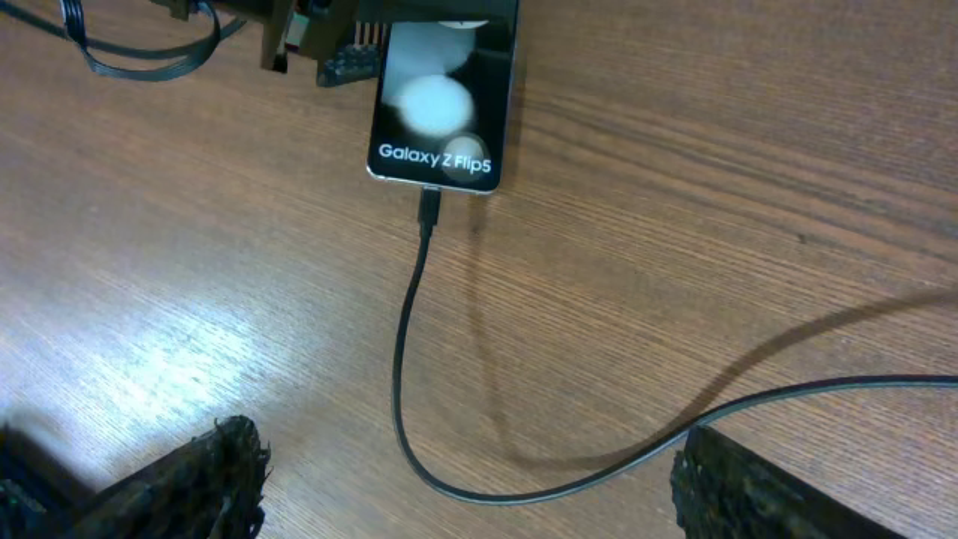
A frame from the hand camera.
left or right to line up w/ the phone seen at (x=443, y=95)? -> That's left.
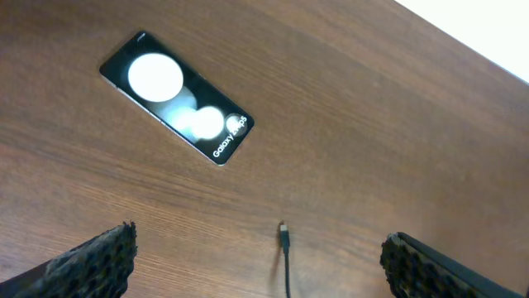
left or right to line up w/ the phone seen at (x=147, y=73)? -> That's left.
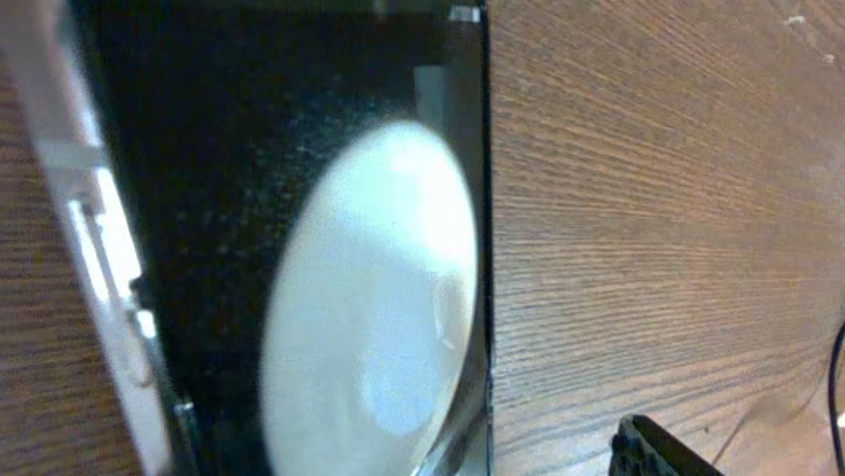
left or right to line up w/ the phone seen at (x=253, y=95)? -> That's left.
